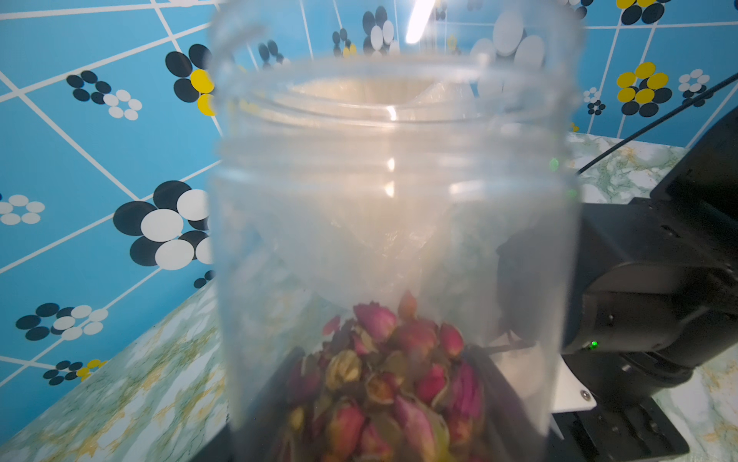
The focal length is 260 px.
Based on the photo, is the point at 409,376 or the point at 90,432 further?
the point at 90,432

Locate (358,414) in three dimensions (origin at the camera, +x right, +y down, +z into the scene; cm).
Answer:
(-0.6, 4.8, 6.7)

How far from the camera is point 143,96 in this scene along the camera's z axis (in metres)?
0.383

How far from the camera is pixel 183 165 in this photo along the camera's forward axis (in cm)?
44.5

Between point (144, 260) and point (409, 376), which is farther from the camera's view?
point (144, 260)

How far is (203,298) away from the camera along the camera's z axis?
477 millimetres

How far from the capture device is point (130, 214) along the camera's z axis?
0.415 m

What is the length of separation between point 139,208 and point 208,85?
220 mm

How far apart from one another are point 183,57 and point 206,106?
2.70 inches

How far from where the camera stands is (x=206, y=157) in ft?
1.528

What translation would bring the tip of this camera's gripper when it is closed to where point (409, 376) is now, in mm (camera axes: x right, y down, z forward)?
(21, 58, 93)

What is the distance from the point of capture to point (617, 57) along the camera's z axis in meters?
0.519

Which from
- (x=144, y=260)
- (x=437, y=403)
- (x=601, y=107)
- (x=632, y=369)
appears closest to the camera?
(x=437, y=403)

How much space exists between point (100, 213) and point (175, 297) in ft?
0.612

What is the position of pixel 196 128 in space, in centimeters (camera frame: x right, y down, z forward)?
(-31.6, -14.3, 44.1)

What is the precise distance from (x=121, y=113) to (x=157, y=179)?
9.7 cm

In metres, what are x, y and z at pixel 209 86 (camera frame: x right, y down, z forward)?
(-0.291, -0.206, 0.435)

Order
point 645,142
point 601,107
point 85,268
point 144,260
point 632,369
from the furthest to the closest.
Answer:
1. point 601,107
2. point 645,142
3. point 144,260
4. point 85,268
5. point 632,369

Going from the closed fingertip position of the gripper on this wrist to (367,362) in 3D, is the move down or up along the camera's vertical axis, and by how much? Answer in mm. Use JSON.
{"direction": "down", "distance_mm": 61}

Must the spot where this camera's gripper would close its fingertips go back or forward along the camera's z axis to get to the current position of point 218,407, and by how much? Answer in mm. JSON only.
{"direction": "forward", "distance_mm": 244}

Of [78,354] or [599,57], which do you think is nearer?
[78,354]

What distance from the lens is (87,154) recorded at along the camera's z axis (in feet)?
1.185

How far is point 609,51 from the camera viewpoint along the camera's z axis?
1.710ft

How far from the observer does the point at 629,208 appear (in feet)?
0.406

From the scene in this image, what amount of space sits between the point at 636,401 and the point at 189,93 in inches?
24.32

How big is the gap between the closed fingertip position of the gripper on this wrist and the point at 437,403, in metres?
0.036

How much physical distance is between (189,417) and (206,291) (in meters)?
0.205
